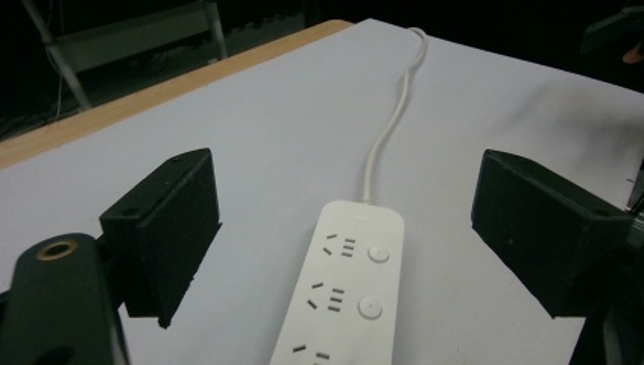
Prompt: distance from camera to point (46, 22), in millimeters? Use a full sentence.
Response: Seen from the camera, point (46, 22) lies at a depth of 1355 millimeters.

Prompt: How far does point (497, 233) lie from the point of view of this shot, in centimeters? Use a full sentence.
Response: The camera sees point (497, 233) at a depth of 9.3 centimeters.

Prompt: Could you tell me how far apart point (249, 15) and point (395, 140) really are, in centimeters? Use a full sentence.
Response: The estimated distance from point (395, 140) to point (249, 15) is 218.0 centimeters.

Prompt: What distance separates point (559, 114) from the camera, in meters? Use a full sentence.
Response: In this image, the depth of point (559, 114) is roughly 0.428 meters.

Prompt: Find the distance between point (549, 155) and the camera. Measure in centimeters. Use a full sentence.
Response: Point (549, 155) lies at roughly 36.8 centimeters from the camera.

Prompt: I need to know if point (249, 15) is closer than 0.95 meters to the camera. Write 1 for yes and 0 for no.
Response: 0

